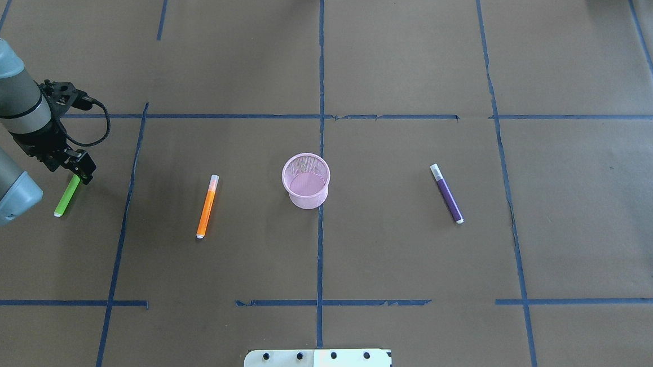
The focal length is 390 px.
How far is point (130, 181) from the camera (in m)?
0.836
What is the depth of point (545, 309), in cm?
75.8
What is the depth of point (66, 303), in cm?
74.6
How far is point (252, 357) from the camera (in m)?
0.711
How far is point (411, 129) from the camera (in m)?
0.890
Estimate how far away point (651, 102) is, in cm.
91.9
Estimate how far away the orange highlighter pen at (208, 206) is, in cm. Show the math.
Actual size ≈ 13.6 cm
Edges: (199, 238), (216, 174)
Size in the image = sqrt((216 - 199)^2 + (238 - 174)^2) = 66 px
Distance = focal length * actual size / size in the image = 390 * 13.6 / 66 = 80.4 cm
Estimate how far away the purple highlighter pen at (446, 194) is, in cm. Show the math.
Actual size ≈ 13.6 cm
Edges: (432, 164), (460, 223)
Size in the image = sqrt((460 - 432)^2 + (223 - 164)^2) = 65 px
Distance = focal length * actual size / size in the image = 390 * 13.6 / 65 = 81.6 cm
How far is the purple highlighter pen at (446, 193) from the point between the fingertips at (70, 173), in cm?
78.4
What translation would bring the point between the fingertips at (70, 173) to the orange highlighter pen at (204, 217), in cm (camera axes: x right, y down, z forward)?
28.5, 8.8, -1.8
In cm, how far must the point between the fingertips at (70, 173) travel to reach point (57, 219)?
9.4
